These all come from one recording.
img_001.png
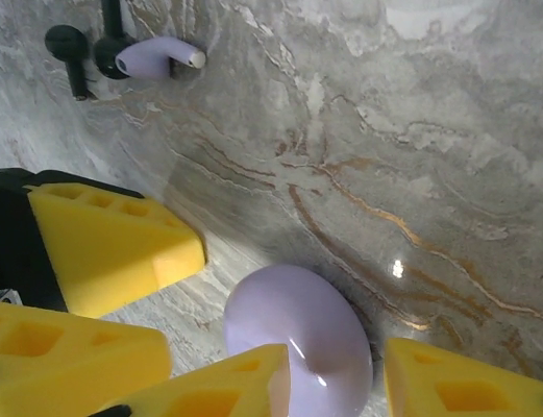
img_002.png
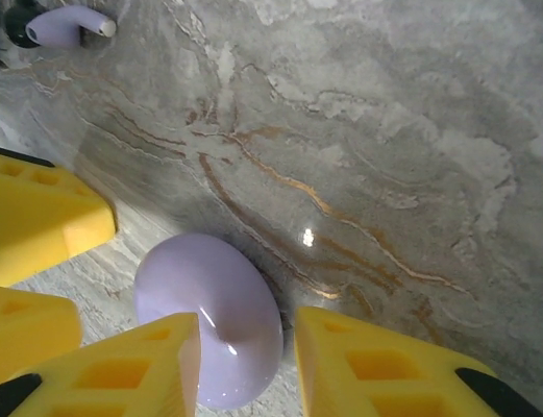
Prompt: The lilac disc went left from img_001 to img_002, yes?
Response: Yes.

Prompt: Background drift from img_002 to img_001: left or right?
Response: Right.

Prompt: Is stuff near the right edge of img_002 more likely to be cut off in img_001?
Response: Yes.

